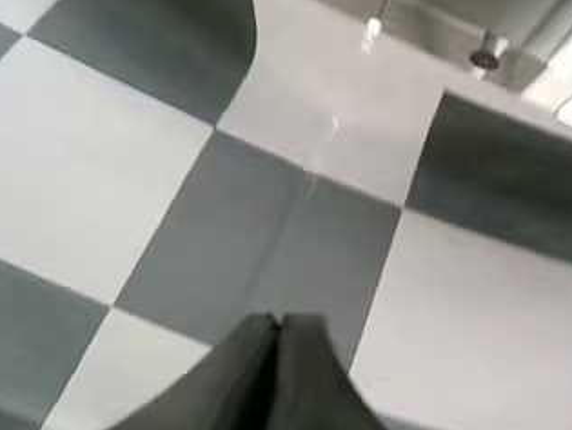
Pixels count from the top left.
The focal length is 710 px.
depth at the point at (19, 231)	0.46 m
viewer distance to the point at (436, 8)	2.81 m
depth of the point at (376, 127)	0.51 m
